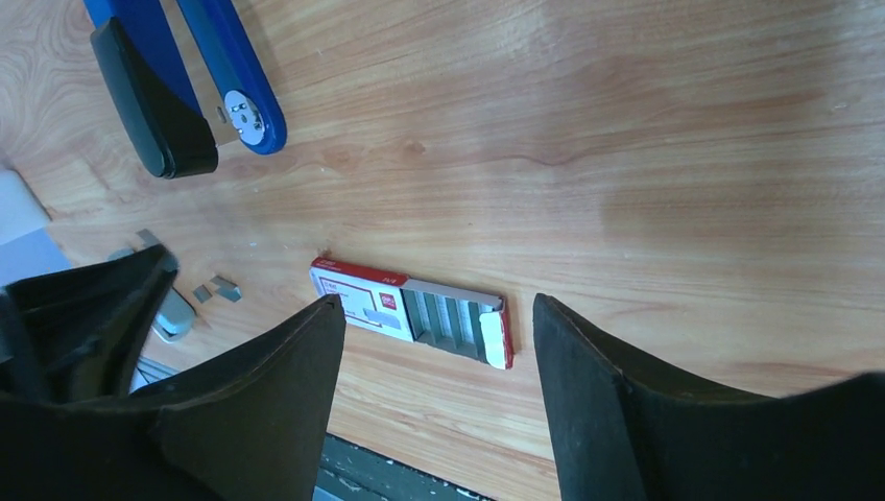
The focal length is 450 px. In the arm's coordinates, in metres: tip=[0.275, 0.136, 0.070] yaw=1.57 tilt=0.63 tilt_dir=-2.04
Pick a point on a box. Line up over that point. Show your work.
Box: at (447, 317)
Where the gripper would land: (498, 225)
Offset right in the image ≈ -0.021 m
Offset up in the image ≈ -0.057 m
Image right, in the arm's axes = (cos(yaw), sin(yaw)) = (cos(1.57), sin(1.57)) = (0.001, 1.000)
Image up, in the arm's axes = (-sin(yaw), cos(yaw)) = (-1.000, 0.001)
Move = offset right × image right + offset up × image up = -0.021 × (0.001, 1.000) + (-0.057) × (-1.000, 0.001) = (0.057, -0.021) m
Goal = tip + move = (0.275, 0.136) + (0.057, -0.021) = (0.332, 0.115) m
Distance to move = √(0.057² + (-0.021)²) = 0.061 m
Already lined up (within 0.02 m)? 0.061 ≥ 0.02, so no
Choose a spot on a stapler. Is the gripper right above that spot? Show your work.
Stapler: at (134, 42)
Where the gripper would land: (498, 225)
Offset right in the image ≈ -0.139 m
Offset up in the image ≈ 0.069 m
Image right, in the arm's axes = (cos(yaw), sin(yaw)) = (cos(1.57), sin(1.57)) = (0.001, 1.000)
Image up, in the arm's axes = (-sin(yaw), cos(yaw)) = (-1.000, 0.001)
Move = offset right × image right + offset up × image up = -0.139 × (0.001, 1.000) + 0.069 × (-1.000, 0.001) = (-0.069, -0.139) m
Goal = tip + move = (0.275, 0.136) + (-0.069, -0.139) = (0.206, -0.003) m
Distance to move = √((-0.069)² + (-0.139)²) = 0.155 m
Lined up (within 0.02 m)? 0.155 ≥ 0.02, so no
